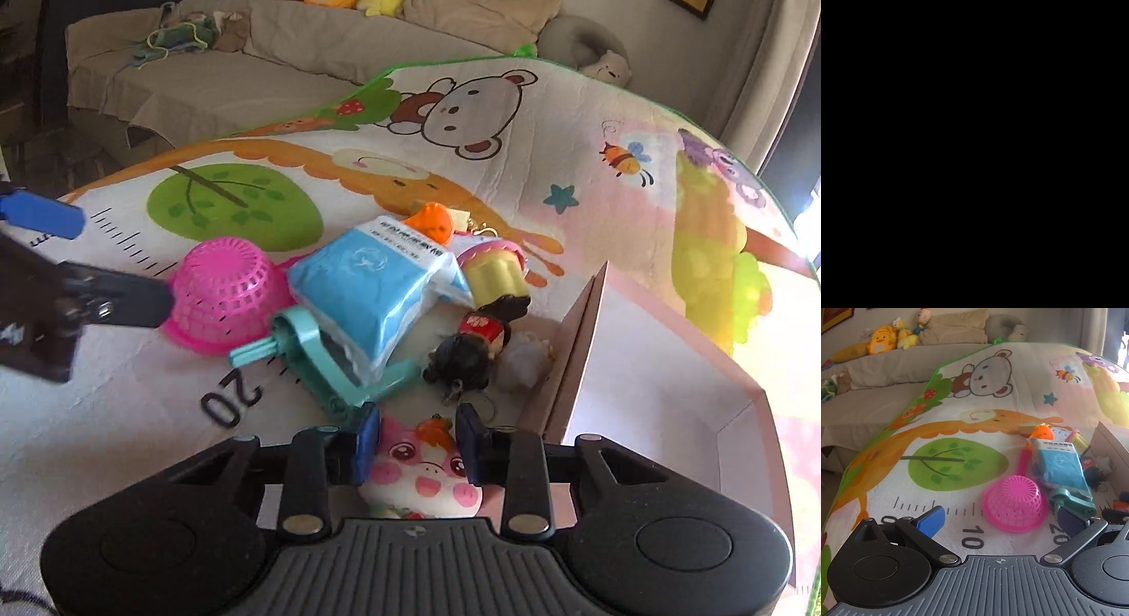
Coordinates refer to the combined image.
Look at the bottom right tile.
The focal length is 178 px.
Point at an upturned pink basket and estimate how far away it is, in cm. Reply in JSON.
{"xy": [1014, 504], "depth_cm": 19.2}
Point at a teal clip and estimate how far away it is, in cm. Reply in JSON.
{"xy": [1071, 502], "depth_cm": 20.1}
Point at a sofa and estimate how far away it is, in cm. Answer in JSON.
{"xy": [881, 386], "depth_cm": 103.4}
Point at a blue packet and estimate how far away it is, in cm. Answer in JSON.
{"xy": [1061, 469], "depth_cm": 22.6}
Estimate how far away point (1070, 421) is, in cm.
48.7
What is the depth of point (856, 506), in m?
0.180
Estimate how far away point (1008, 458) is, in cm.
30.1
